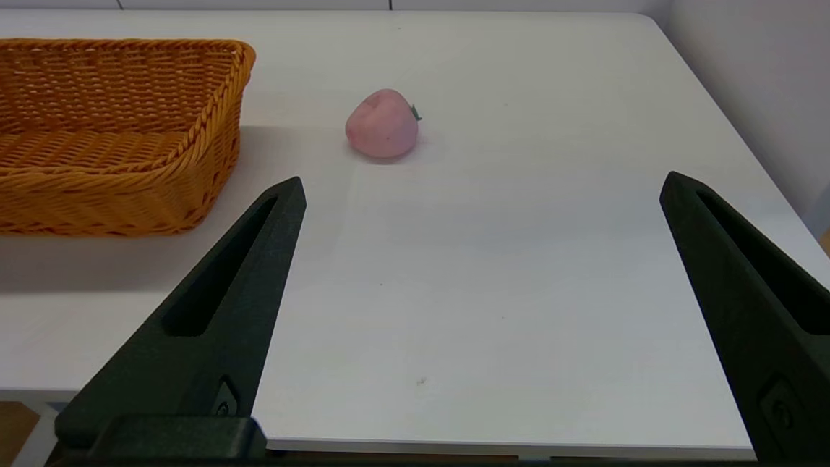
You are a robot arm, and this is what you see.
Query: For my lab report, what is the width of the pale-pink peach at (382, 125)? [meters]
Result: 0.062 m
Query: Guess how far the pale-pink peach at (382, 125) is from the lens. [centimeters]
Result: Roughly 40.6 cm from the viewpoint.
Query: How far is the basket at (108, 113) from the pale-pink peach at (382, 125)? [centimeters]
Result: About 26.9 cm.
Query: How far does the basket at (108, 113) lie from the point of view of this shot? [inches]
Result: I'd estimate 17.4 in.
